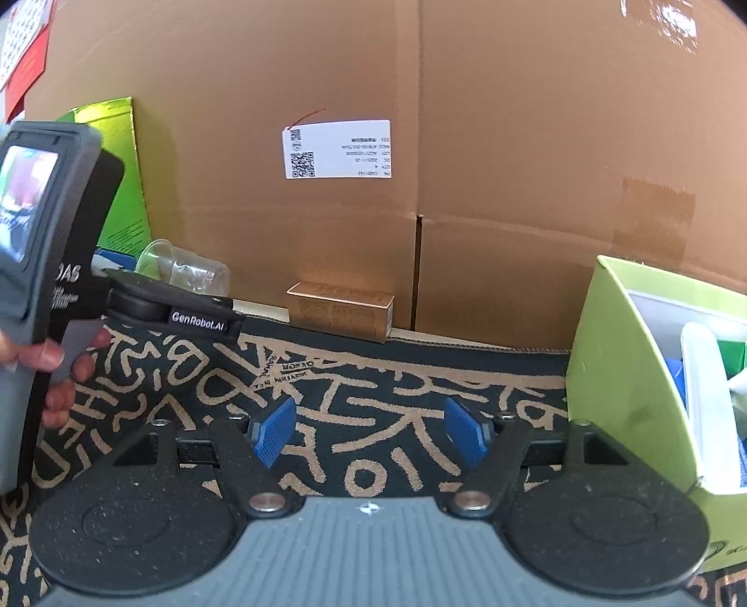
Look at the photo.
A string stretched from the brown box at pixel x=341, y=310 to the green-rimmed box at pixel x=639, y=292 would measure 207 millimeters.
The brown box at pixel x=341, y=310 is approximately 36 millimeters in width.
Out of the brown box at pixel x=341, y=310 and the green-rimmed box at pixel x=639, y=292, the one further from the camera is the brown box.
